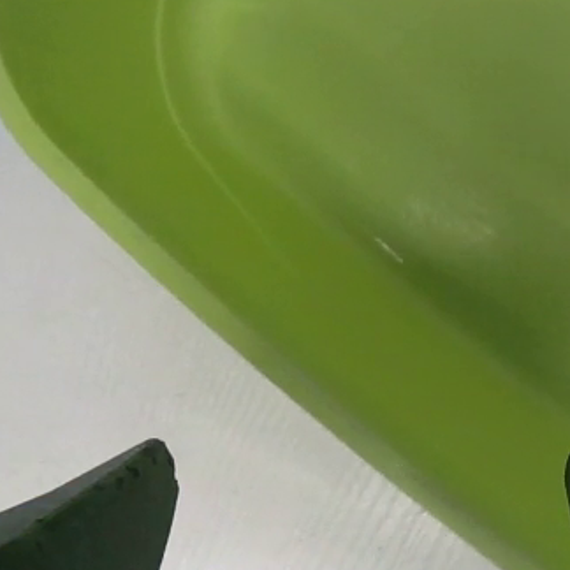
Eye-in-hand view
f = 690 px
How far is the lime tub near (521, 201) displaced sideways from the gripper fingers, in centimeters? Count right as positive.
5.0
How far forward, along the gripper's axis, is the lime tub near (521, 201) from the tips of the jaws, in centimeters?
10.9
